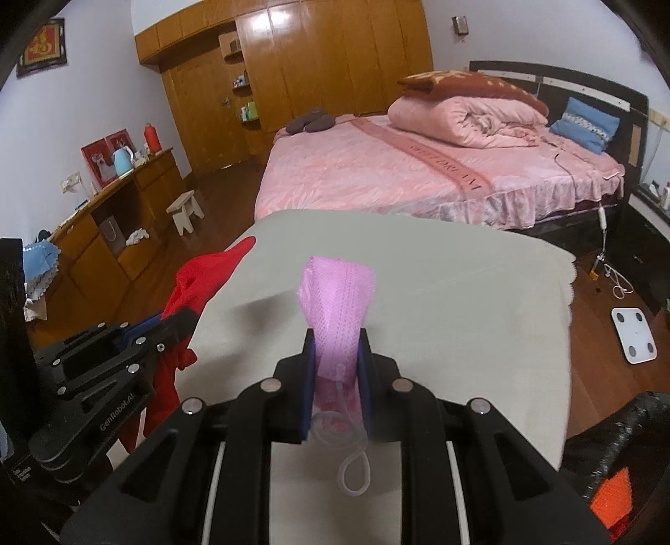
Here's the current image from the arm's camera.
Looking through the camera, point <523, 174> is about 67.2 cm away.
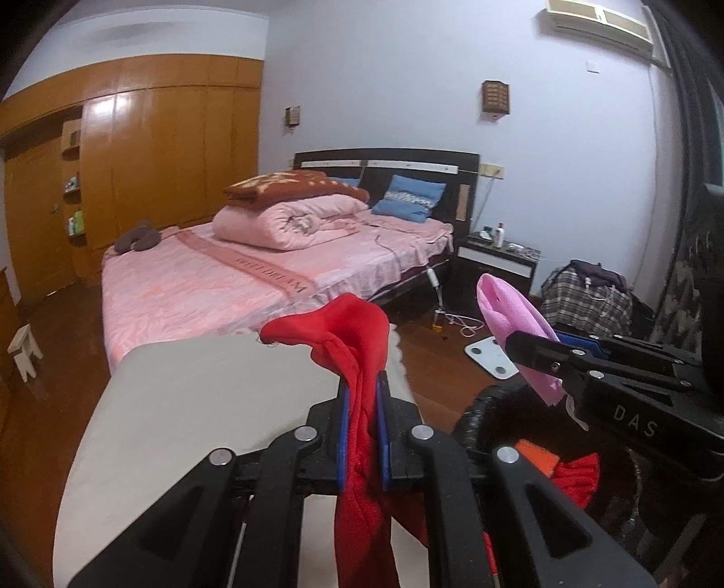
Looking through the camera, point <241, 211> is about 120.8 cm away.
